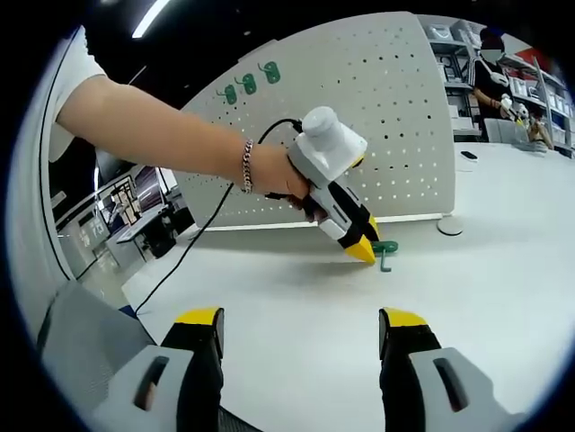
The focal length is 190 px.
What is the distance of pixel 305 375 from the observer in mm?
139

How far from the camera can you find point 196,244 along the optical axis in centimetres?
51.8

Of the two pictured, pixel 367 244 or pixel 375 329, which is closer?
pixel 375 329

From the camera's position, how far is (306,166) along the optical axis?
0.202 meters

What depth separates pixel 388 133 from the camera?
25.0 cm

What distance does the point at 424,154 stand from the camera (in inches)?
9.49

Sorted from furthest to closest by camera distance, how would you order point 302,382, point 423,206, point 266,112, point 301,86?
point 266,112 > point 423,206 > point 301,86 > point 302,382

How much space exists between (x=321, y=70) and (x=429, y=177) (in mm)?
249

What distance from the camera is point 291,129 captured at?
30.9 cm

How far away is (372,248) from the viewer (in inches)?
10.31

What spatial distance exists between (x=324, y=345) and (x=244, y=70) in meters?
0.449

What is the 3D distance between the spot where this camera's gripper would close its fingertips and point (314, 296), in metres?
0.114

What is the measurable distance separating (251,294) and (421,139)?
358 millimetres

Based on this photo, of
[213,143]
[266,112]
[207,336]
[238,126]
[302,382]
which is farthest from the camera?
[238,126]

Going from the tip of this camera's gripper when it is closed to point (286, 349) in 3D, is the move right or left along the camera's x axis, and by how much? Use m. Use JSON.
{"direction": "left", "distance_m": 0.025}

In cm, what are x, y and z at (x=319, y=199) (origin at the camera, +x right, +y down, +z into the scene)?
(2.4, -2.5, 21.1)

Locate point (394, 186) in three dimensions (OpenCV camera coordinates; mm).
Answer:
(164, -59, 291)

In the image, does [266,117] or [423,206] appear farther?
[266,117]

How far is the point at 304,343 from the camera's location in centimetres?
17.5

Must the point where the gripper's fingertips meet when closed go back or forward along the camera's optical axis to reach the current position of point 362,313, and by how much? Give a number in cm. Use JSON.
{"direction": "forward", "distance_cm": 6.0}

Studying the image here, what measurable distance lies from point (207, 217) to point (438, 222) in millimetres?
595

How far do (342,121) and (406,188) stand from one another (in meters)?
0.154

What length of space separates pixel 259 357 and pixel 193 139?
0.252 metres

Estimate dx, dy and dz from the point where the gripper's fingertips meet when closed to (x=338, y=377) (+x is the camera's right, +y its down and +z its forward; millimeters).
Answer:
(25, 89, 1)

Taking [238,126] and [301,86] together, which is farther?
[238,126]

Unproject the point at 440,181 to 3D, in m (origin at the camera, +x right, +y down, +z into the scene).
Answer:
(0.238, -0.067, 0.249)

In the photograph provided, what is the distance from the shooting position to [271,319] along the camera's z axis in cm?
21.6
